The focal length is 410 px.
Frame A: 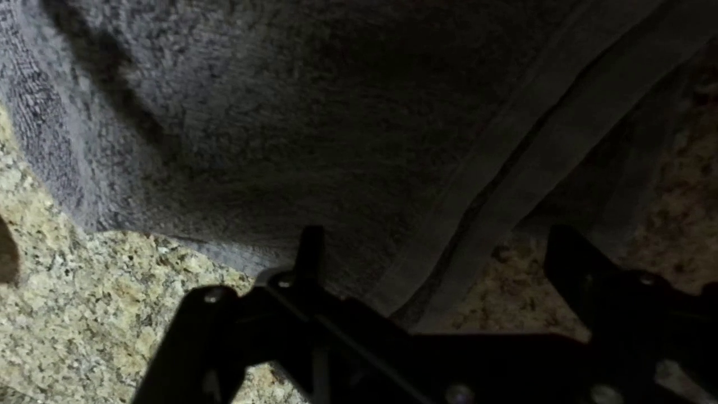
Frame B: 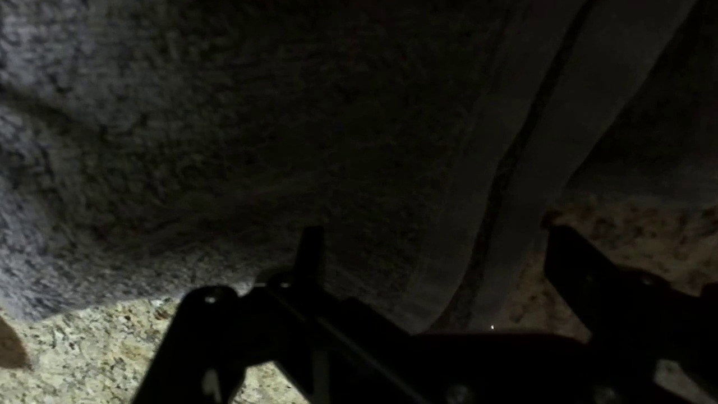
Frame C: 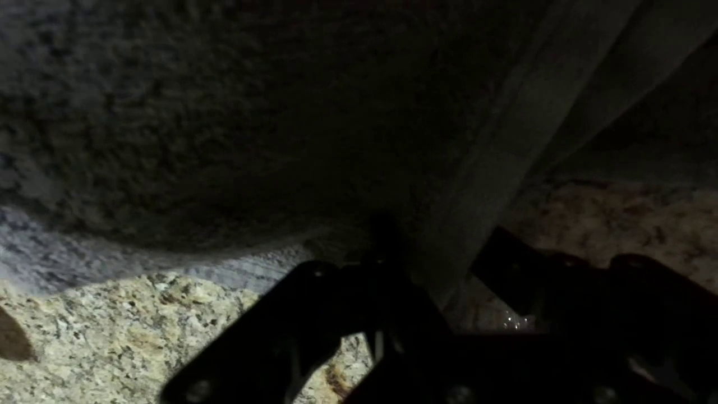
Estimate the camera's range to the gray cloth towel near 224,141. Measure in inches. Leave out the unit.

4.4

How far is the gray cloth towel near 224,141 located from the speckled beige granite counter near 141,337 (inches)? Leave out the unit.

7.8

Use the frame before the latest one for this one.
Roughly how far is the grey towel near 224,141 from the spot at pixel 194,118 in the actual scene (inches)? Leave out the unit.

0.4

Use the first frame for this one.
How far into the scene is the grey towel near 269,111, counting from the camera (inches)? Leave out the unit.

5.9

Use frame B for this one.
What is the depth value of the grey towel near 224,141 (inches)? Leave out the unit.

4.5

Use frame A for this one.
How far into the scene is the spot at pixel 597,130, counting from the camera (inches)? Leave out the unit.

6.5

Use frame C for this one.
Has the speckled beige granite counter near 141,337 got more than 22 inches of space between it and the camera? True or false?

False.

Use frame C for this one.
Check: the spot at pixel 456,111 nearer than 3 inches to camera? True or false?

False.

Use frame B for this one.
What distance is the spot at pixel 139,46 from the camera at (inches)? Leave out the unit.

3.7

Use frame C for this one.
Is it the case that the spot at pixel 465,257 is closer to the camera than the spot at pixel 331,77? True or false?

False.

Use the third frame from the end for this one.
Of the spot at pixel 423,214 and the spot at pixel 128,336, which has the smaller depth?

spot at pixel 423,214

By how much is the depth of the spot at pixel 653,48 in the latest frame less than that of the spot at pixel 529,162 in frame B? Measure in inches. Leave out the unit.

1.7

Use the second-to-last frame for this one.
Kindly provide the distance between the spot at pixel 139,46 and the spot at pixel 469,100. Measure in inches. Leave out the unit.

3.7

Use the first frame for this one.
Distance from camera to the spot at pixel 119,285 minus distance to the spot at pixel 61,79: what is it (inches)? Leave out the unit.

6.0

